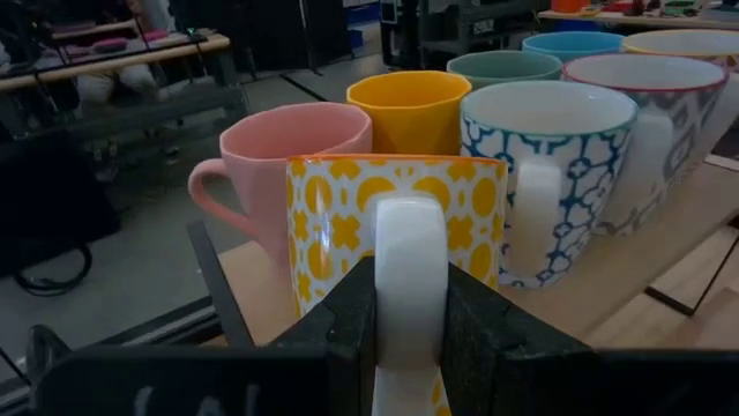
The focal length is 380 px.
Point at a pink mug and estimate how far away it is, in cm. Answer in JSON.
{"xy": [312, 127], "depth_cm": 24.9}
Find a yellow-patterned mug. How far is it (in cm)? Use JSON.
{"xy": [442, 184], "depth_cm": 10.3}
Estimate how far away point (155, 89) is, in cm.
245.3
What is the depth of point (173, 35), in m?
2.476
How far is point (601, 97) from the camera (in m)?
0.196
